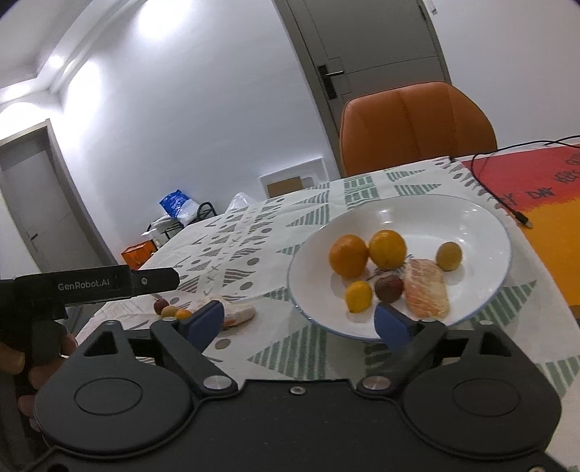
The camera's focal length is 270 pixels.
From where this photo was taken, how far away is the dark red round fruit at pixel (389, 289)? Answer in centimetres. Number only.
21.2

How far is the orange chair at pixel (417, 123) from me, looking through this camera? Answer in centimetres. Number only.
70.4

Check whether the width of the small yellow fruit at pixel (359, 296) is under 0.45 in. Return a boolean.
False

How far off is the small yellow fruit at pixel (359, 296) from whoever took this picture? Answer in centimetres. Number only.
21.6

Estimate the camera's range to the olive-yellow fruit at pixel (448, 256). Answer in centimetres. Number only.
21.4

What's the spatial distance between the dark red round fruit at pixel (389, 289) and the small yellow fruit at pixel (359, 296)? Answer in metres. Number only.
0.026

